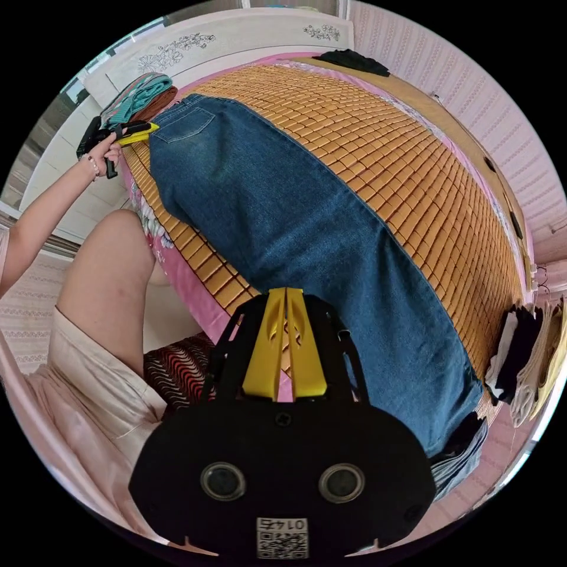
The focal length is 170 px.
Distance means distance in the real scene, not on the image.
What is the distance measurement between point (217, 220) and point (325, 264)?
7.07 inches

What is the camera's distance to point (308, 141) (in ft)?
0.894

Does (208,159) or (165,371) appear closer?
(208,159)

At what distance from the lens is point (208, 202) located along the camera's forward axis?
0.234 metres

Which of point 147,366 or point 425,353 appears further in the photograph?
point 147,366

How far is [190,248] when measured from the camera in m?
0.246

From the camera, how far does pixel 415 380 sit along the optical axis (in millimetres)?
213

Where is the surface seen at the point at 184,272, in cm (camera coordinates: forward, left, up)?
(25.0, 16.9, 2.8)

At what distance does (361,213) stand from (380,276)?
105 millimetres

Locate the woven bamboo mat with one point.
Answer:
(413,165)

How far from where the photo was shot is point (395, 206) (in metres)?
0.257

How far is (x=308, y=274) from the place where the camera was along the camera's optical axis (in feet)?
0.747

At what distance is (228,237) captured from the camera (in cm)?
23.7

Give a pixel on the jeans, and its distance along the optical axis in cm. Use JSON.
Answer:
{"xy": [307, 236], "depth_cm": 22.6}

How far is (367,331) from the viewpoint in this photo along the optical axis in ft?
0.724

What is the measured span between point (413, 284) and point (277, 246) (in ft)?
0.743

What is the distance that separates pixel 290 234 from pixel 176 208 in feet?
0.729

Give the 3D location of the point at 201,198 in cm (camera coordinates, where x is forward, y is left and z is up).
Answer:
(23.4, 14.0, 15.1)
